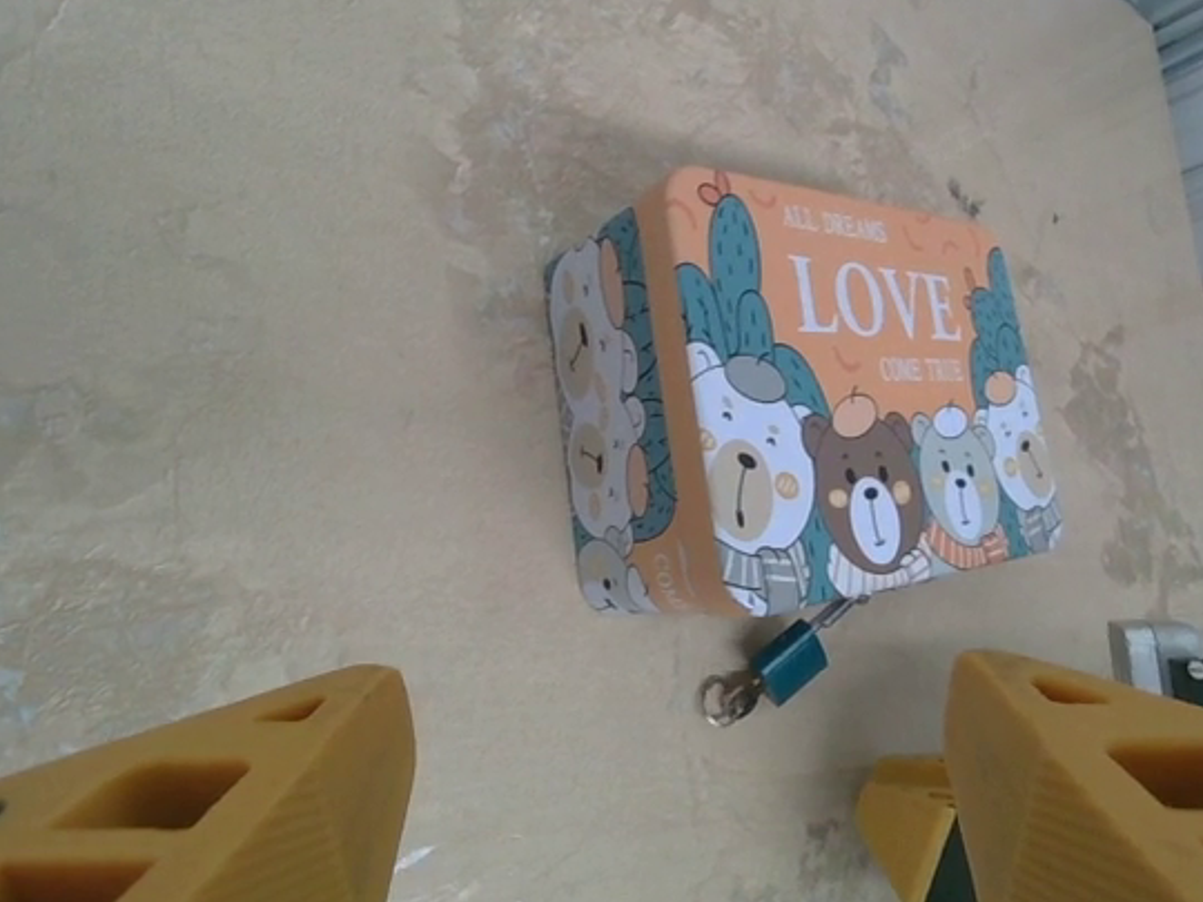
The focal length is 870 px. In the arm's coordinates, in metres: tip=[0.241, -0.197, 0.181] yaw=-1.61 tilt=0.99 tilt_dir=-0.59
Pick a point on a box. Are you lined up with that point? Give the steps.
Box: pixel (852, 328)
Spot straight below the gripper: (256, 684)
Error right in the image ≈ 0.144 m
Error up in the image ≈ 0.110 m
Image right, in the arm's axes = (cos(yaw), sin(yaw)) = (cos(-1.61), sin(-1.61)) = (-0.039, -0.999)
Image up, in the arm's axes = (-sin(yaw), cos(yaw)) = (0.999, -0.039)
Move = error right × image right + error up × image up = 0.144 × (-0.039, -0.999) + 0.110 × (0.999, -0.039) = (0.104, -0.148) m
Target = tip + move = (0.241, -0.197) + (0.104, -0.148) = (0.345, -0.345) m
Distance to move = √(0.104² + (-0.148)²) = 0.181 m
Lined up (within 0.02 m)? 0.181 ≥ 0.02, so no
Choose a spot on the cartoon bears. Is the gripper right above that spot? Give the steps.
Cartoon bears: pixel (861, 497)
Spot straight below the gripper: (256, 684)
Error right in the image ≈ 0.144 m
Error up in the image ≈ 0.055 m
Image right, in the arm's axes = (cos(yaw), sin(yaw)) = (cos(-1.61), sin(-1.61)) = (-0.039, -0.999)
Image up, in the arm's axes = (-sin(yaw), cos(yaw)) = (0.999, -0.039)
Move = error right × image right + error up × image up = 0.144 × (-0.039, -0.999) + 0.055 × (0.999, -0.039) = (0.049, -0.146) m
Target = tip + move = (0.241, -0.197) + (0.049, -0.146) = (0.290, -0.343) m
Distance to move = √(0.049² + (-0.146)²) = 0.154 m
Lined up (within 0.02 m)? 0.154 ≥ 0.02, so no
